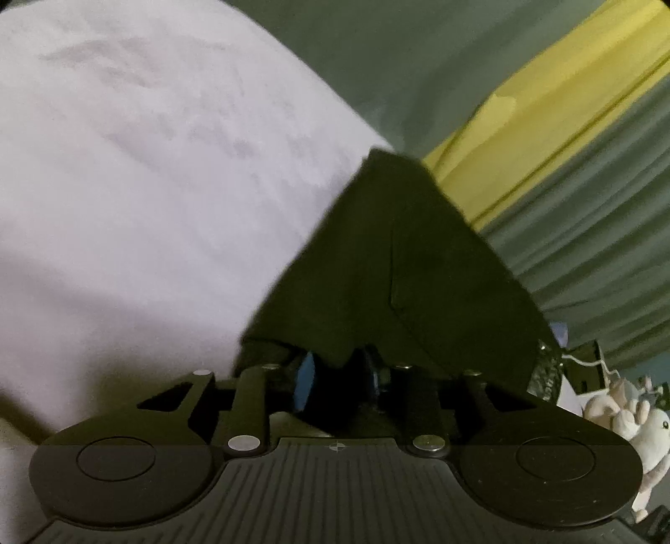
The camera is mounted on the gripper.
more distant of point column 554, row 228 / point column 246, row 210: Point column 554, row 228
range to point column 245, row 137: 27.8 cm
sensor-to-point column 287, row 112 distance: 34.4 cm
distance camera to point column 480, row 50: 73.9 cm
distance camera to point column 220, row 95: 28.3 cm
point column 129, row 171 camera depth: 18.5 cm
